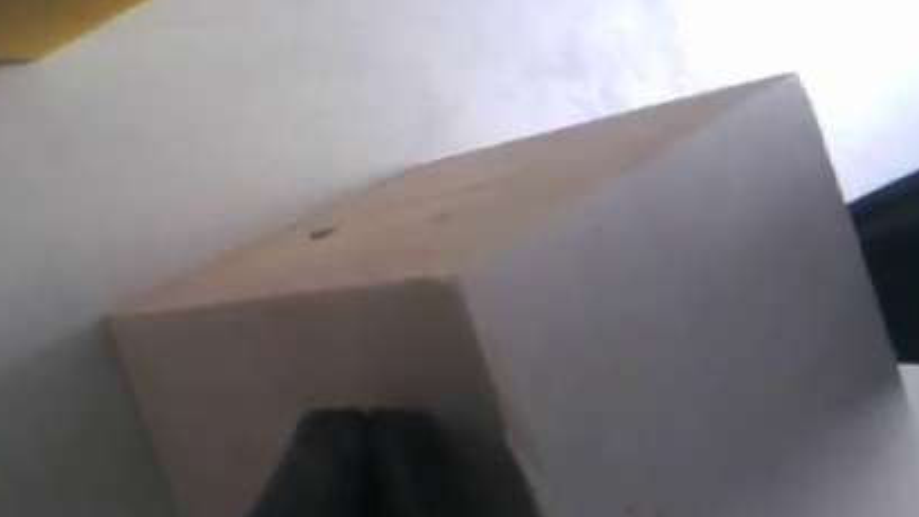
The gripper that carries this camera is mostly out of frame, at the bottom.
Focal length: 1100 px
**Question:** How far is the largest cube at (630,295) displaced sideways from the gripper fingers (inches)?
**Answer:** 1.1 inches right

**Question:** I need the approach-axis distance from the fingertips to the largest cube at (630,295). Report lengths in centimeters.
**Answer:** 1.2 centimeters

